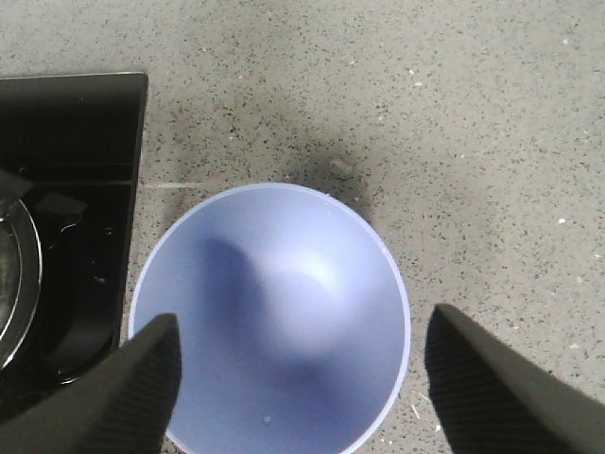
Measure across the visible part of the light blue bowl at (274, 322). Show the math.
Real size ≈ 14.7 cm
Edge pixels: (132, 318), (409, 318)
Size in pixels = 409 - 132 = 277 px
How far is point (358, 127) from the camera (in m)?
0.332
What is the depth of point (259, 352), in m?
0.298
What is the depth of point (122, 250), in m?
0.334
